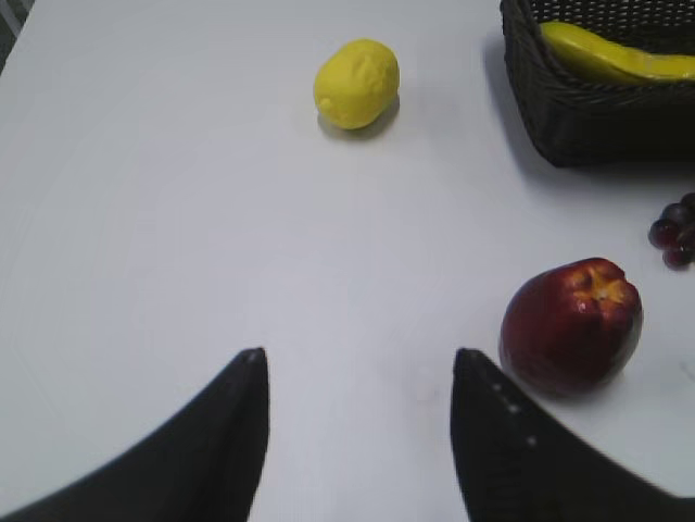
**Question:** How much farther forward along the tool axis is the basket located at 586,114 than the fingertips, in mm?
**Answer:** 255 mm ahead.

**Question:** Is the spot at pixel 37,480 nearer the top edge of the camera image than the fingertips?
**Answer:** No.

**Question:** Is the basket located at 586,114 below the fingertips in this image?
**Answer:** No.

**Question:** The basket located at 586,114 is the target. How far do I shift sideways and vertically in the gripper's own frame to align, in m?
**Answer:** It's 0.150 m to the right and 0.029 m up in the gripper's frame.

